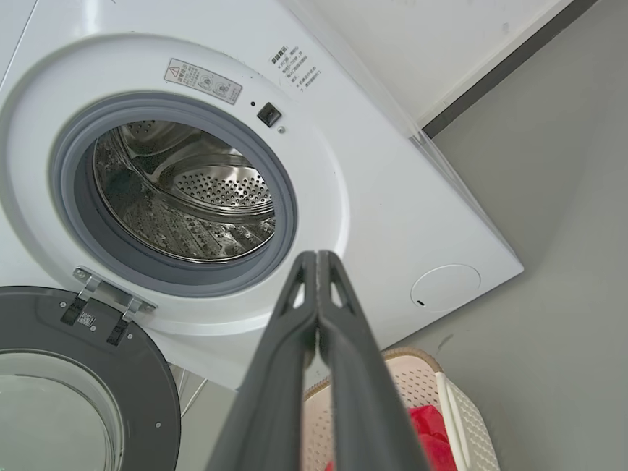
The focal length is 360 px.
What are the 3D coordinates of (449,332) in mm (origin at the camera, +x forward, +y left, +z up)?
(640, -243, -175)

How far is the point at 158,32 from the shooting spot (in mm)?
354

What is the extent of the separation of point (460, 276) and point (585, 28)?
2.358ft

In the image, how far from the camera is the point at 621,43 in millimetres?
712

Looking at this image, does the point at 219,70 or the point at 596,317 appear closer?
the point at 219,70

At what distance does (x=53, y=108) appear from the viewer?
1.357ft

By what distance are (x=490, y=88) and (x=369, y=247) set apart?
707 mm

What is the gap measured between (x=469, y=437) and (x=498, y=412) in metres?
0.147

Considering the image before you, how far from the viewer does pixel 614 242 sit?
20.42 inches

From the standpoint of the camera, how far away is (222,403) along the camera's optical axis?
107.9 cm

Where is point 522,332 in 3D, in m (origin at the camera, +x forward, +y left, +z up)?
(0.546, -0.321, -0.150)

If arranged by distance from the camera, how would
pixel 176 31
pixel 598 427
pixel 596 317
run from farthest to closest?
pixel 596 317, pixel 598 427, pixel 176 31

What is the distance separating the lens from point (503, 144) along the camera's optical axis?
0.812 m

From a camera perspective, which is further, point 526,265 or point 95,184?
point 526,265

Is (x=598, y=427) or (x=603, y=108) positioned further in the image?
(x=603, y=108)

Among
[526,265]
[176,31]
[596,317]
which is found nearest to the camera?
[176,31]

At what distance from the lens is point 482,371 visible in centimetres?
55.8

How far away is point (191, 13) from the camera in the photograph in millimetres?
344

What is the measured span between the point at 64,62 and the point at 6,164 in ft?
0.592

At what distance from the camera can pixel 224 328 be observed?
0.649m

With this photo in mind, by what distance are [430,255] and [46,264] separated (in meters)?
0.599

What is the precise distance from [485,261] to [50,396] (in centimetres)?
67.2

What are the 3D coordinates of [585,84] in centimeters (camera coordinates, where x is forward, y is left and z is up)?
(72.6, -55.9, 31.2)
